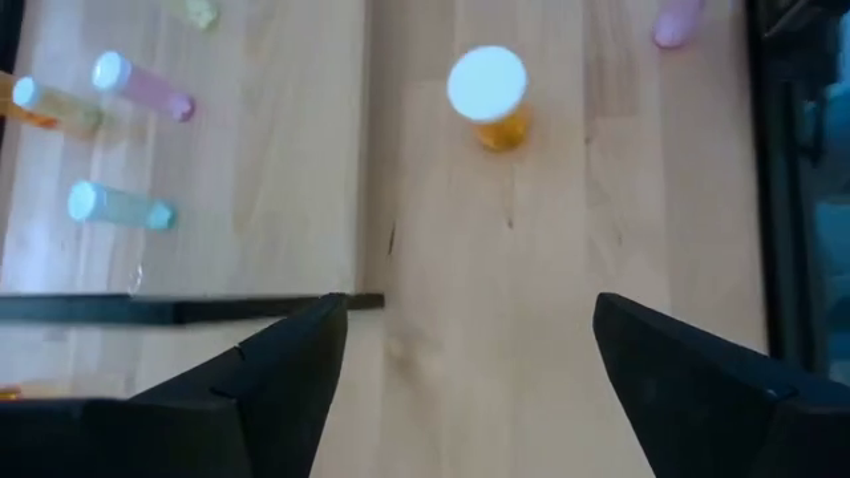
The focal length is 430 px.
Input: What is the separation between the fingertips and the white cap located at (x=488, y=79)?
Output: The gap between the jaw tips and the white cap located at (x=488, y=79) is about 18.0 cm.
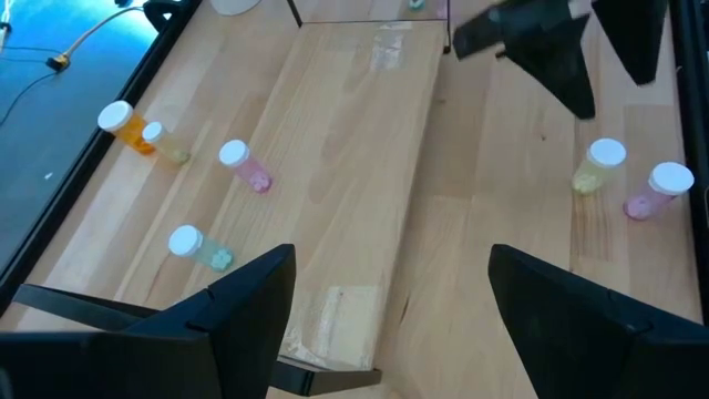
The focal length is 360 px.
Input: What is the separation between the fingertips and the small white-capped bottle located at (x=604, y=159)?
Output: The gap between the jaw tips and the small white-capped bottle located at (x=604, y=159) is about 27.7 cm.
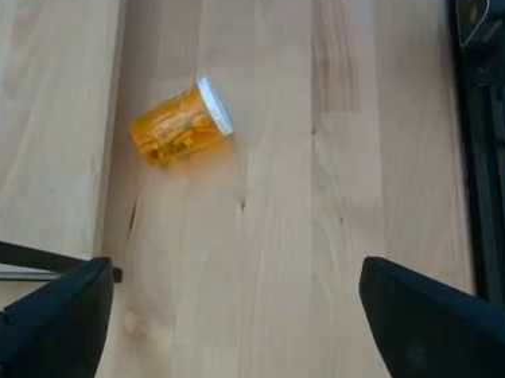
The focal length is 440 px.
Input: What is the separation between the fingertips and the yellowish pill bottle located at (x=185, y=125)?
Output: The gap between the jaw tips and the yellowish pill bottle located at (x=185, y=125) is about 21.9 cm.
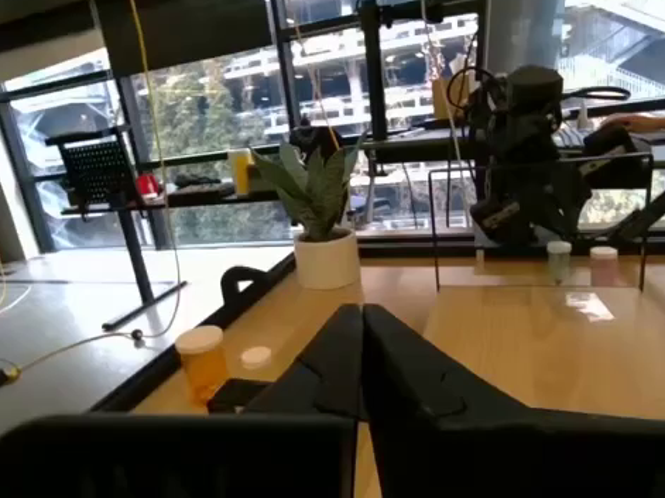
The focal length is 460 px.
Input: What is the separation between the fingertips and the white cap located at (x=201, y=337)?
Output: The gap between the jaw tips and the white cap located at (x=201, y=337) is about 35.6 cm.
